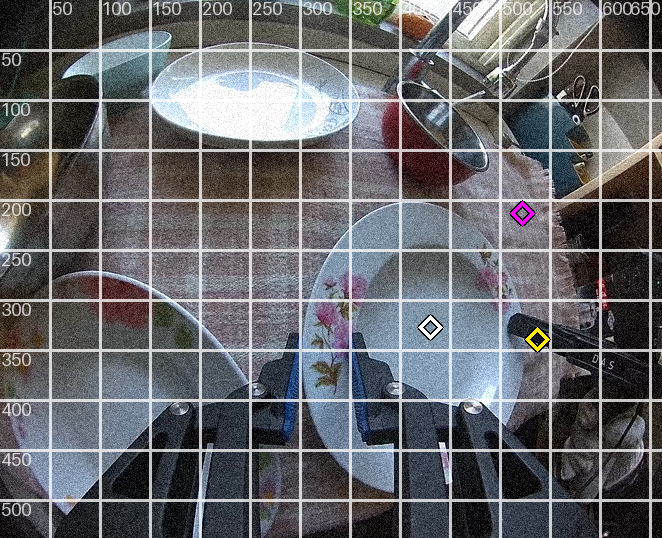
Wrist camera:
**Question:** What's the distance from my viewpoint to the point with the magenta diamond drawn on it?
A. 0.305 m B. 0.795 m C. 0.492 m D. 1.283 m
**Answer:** A. 0.305 m

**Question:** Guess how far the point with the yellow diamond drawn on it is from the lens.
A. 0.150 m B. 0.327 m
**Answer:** A. 0.150 m

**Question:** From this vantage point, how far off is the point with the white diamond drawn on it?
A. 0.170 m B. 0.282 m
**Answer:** A. 0.170 m

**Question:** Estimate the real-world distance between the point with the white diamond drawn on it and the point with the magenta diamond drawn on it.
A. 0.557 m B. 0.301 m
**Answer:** B. 0.301 m

